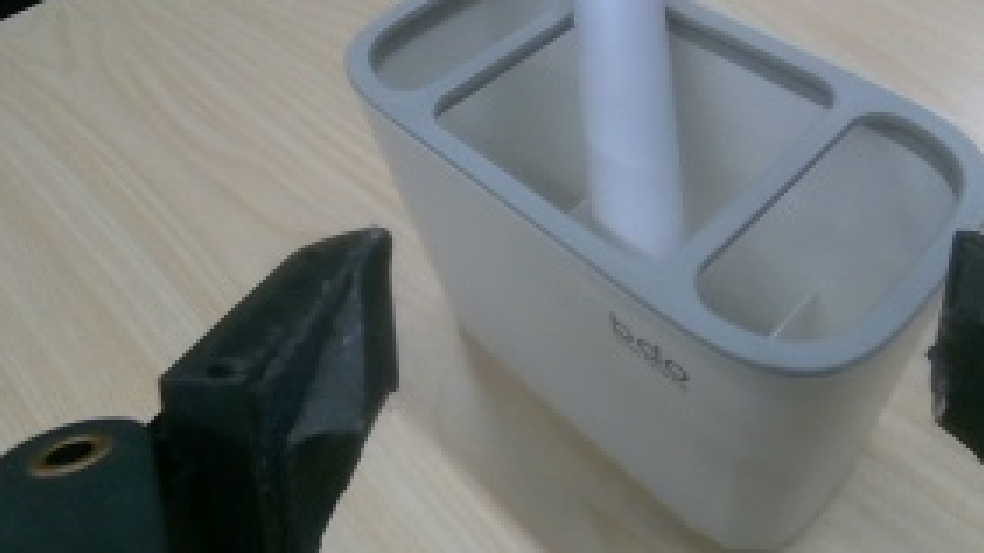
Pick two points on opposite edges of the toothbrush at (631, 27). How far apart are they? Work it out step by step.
Real size ≈ 2.0 cm
Edge pixels: (578, 33), (662, 25)
Apparent size = √((662 - 578)² + (33 - 25)²) = 84 px
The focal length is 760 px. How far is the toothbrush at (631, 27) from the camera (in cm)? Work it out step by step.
Depth = focal length × real size / apparent size = 760 × 2.0 / 84 = 18.1 cm
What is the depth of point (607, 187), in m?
0.19
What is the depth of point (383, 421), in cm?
24.8
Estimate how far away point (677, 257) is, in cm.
14.3
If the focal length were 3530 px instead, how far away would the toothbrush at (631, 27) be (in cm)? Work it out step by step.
Depth = focal length × real size / apparent size = 3530 × 2.0 / 84 = 84.0 cm
